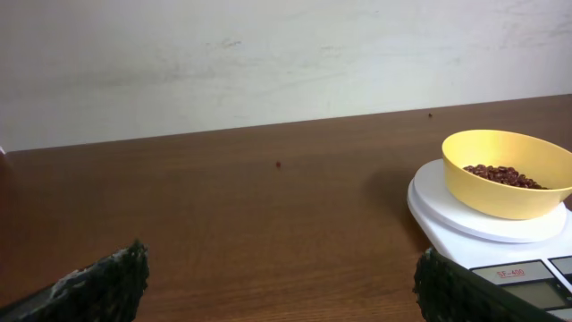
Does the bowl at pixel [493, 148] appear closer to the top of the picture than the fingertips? yes
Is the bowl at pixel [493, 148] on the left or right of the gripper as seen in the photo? right
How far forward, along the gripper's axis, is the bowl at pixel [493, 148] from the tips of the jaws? 244 millimeters
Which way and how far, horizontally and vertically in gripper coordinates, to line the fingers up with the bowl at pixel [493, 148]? right by 247 millimeters, down by 64 millimeters
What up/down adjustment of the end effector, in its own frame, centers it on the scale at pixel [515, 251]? down by 119 millimeters
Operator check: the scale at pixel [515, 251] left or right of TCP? right
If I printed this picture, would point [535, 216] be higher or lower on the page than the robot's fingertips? higher
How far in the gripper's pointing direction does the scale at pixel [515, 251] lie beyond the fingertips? 132 millimeters
